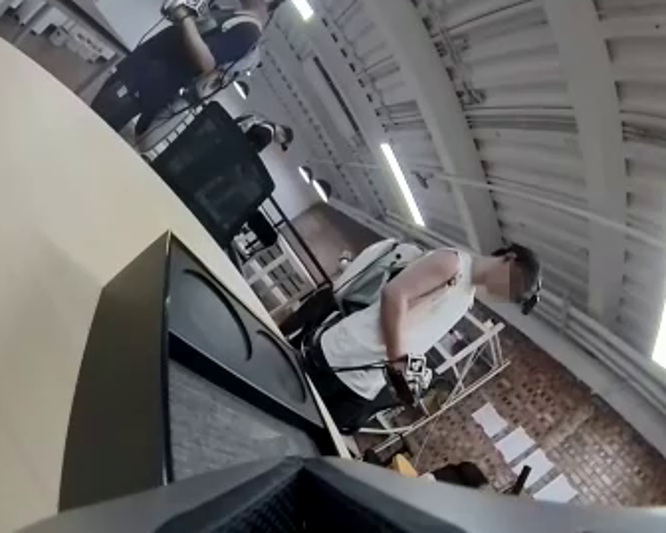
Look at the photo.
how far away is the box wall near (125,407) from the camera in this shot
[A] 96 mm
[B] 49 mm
[A]
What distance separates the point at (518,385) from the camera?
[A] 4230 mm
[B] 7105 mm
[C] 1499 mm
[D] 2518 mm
[D]
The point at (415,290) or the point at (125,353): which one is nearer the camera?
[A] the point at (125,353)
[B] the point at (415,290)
[A]
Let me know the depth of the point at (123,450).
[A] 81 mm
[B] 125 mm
[A]
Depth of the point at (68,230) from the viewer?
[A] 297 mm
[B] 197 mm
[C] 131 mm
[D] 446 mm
[B]
